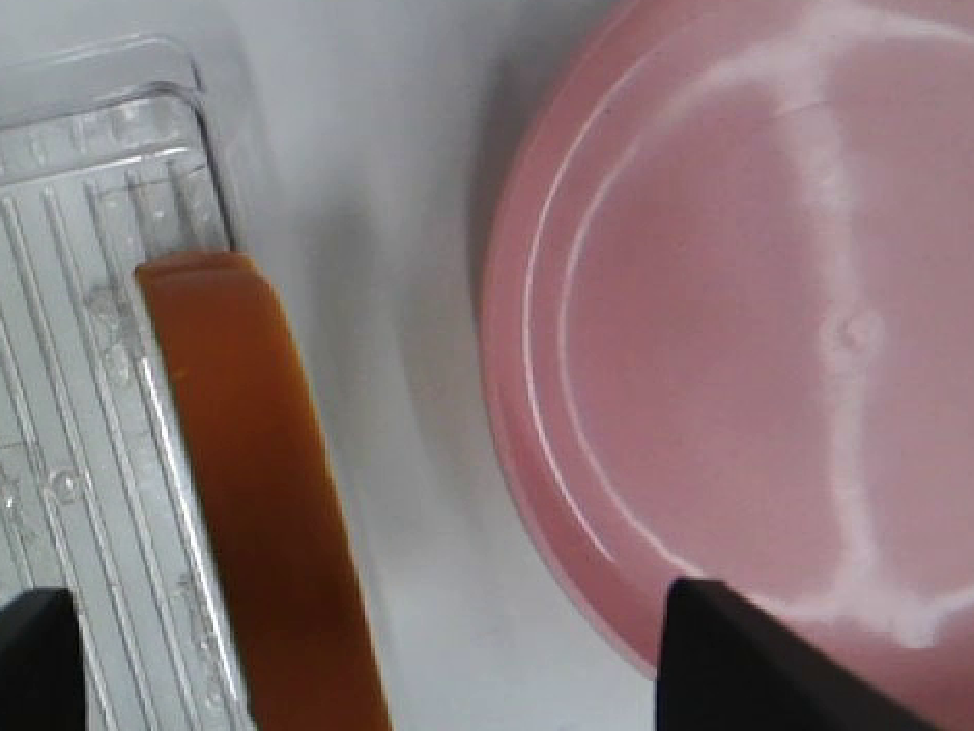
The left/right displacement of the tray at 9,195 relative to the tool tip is 3.5 in to the left.
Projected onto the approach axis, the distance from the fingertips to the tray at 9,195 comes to 6.5 in.
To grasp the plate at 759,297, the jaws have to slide right.
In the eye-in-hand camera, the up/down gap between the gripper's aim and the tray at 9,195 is 1.0 in up.
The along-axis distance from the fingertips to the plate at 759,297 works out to 6.1 in.
